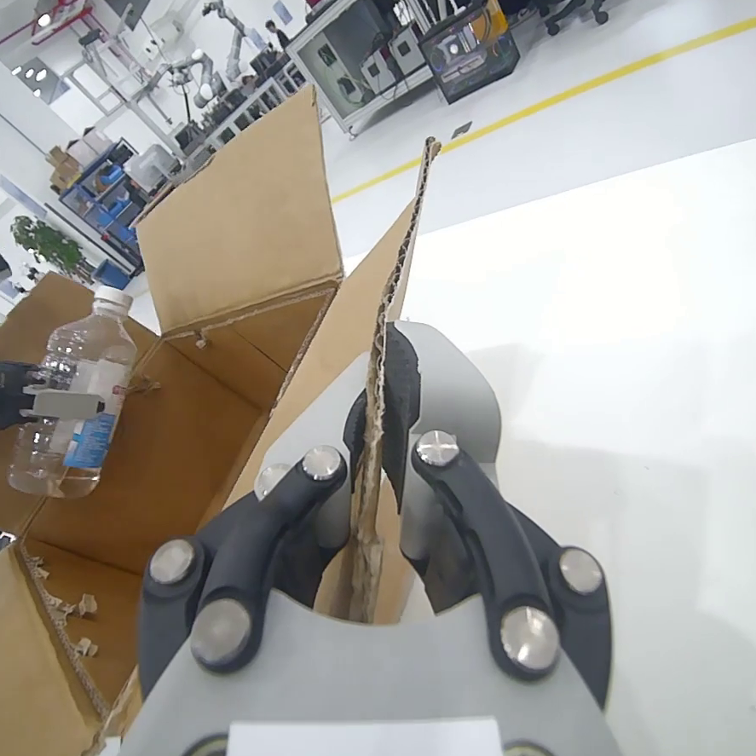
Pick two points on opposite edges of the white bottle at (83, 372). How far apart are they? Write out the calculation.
True span ≈ 18.4 cm
Endpoints: (47, 495), (109, 287)
Apparent span = √((109 - 47)² + (495 - 287)²) = 217 px
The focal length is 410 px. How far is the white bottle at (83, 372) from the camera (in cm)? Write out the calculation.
Distance from the camera = focal length · true span / apparent span = 410 · 18.4 / 217 = 34.8 cm
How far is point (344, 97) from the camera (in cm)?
335.7
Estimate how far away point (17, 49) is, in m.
5.016
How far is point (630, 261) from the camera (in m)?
0.322
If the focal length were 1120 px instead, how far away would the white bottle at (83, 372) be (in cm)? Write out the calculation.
Distance from the camera = focal length · true span / apparent span = 1120 · 18.4 / 217 = 95.0 cm
